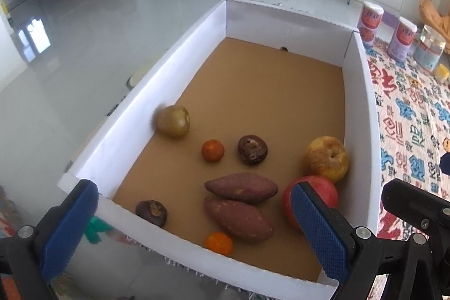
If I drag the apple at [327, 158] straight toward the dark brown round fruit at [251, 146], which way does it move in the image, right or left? Left
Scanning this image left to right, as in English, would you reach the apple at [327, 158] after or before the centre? After
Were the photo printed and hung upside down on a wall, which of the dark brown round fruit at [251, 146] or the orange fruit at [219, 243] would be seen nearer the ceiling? The orange fruit
